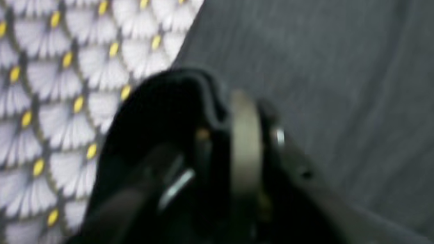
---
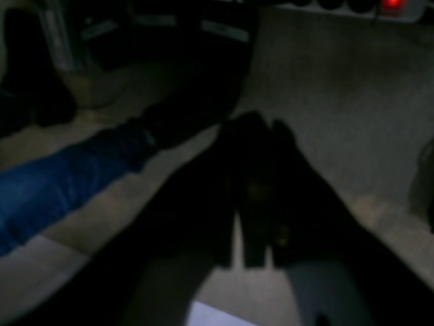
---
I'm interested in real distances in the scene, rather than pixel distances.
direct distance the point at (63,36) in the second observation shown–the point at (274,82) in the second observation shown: 0.430 m.
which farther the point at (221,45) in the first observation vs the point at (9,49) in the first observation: The point at (221,45) in the first observation.
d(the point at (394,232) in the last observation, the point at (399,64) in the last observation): 0.348 m.
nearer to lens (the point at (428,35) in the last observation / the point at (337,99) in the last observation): The point at (428,35) in the last observation.
